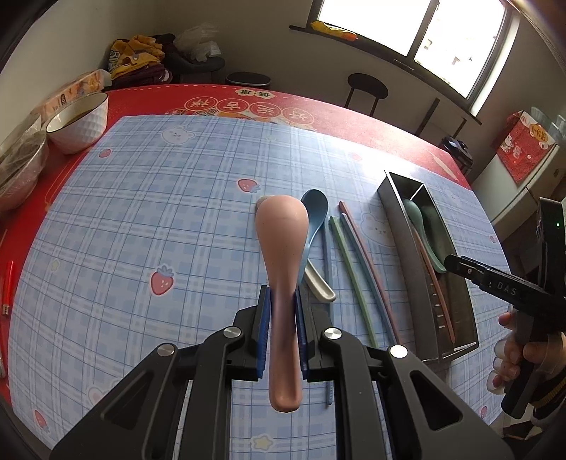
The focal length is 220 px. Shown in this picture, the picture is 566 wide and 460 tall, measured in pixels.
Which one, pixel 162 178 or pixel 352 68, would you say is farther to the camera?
pixel 352 68

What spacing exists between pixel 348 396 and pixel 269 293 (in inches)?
2.91

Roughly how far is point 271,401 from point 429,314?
19.3 centimetres

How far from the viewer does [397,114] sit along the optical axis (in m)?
1.124

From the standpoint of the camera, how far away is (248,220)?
0.799ft

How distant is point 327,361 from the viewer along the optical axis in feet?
0.222

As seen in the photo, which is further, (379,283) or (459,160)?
(459,160)

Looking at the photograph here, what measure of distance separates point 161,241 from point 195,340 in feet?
0.355

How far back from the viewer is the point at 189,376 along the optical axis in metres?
0.063

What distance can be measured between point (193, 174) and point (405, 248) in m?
0.294

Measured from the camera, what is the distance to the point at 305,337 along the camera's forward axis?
0.079 meters

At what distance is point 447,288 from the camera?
0.239 m

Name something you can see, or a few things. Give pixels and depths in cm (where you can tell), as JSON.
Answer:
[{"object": "pink spoon", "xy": [283, 244], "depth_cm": 13.0}, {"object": "foil-covered dish", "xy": [17, 166]}, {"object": "white bowl", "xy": [80, 121]}]

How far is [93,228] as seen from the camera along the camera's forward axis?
0.191 metres

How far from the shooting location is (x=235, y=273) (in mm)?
207

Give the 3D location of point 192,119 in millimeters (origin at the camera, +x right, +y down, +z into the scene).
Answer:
(-167, -220, 346)

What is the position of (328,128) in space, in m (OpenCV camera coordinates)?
(0.100, -0.229, 0.419)

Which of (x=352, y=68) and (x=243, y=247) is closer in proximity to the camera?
(x=243, y=247)
